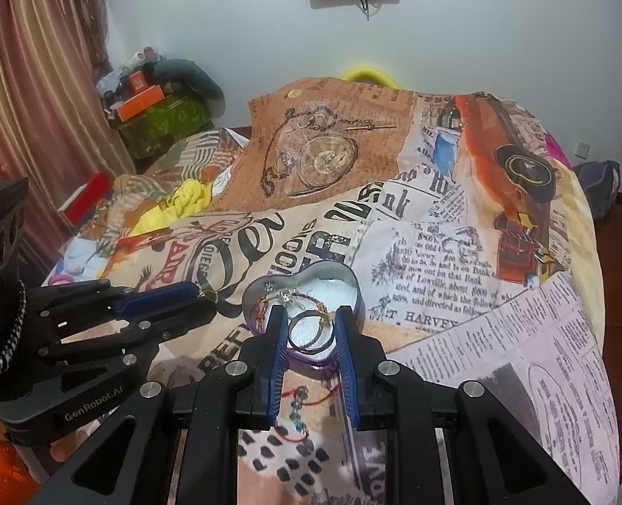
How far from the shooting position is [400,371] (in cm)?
7.7

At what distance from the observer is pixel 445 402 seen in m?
0.07

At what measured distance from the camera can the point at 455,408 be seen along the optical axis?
2.50 inches

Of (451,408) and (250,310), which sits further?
(250,310)

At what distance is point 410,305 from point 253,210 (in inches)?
15.24

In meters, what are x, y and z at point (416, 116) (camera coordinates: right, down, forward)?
(0.258, -0.329, 0.589)

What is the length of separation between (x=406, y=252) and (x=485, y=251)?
0.09m

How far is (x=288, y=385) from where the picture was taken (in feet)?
0.67

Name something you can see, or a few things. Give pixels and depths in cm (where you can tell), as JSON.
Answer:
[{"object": "tin", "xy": [358, 298], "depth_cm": 22.4}, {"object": "dark ring", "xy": [311, 325]}, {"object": "red beaded bracelet", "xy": [297, 408]}, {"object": "curtain", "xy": [21, 96]}]

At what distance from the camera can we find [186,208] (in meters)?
0.59

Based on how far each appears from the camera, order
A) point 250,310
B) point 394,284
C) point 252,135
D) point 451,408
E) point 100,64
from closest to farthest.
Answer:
point 451,408 → point 250,310 → point 394,284 → point 252,135 → point 100,64

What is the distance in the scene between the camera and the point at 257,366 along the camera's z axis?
82 mm

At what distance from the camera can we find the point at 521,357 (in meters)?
0.17

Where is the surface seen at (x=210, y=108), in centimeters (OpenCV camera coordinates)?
(-65.0, -93.4, 156.8)

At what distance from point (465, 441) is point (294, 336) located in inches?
6.65

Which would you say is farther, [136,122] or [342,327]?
[136,122]

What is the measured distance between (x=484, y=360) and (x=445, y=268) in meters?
0.10

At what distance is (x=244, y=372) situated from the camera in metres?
0.08
